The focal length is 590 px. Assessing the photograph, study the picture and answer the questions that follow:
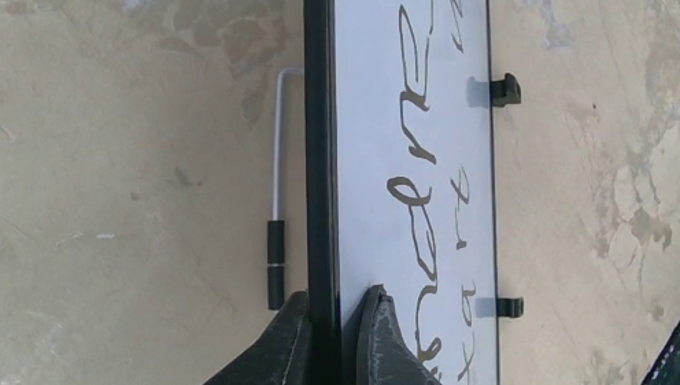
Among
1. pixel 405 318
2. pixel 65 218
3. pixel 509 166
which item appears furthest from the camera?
pixel 509 166

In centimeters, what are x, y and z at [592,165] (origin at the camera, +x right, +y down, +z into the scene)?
(20.1, -2.2, 45.7)

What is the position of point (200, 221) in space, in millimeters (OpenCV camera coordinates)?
(-82, 17, 353)

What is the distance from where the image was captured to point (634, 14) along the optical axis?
0.482 metres

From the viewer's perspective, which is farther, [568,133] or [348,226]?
[568,133]

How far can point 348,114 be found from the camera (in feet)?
0.444

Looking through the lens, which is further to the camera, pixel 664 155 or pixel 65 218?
pixel 664 155

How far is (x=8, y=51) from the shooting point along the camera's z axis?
0.326m

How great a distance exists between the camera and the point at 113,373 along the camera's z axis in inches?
13.03

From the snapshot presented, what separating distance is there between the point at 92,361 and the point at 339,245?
0.257 meters

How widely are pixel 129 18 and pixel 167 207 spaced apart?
11.1cm

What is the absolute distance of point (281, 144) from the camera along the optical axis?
1.222ft

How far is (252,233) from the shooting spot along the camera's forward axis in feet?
1.188

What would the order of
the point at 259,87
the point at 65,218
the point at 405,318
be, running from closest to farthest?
the point at 405,318 → the point at 65,218 → the point at 259,87

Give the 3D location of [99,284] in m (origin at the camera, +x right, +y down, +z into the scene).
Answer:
(-0.133, 0.051, 0.332)

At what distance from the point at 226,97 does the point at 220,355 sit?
0.154 metres

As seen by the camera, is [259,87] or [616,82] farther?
[616,82]

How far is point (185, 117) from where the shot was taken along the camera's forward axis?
354 millimetres

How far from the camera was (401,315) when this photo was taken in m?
0.166

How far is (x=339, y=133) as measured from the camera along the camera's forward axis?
5.11 inches

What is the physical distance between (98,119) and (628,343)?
1.377ft

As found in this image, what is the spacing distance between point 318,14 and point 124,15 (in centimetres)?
25.6

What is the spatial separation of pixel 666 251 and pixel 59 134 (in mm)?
460
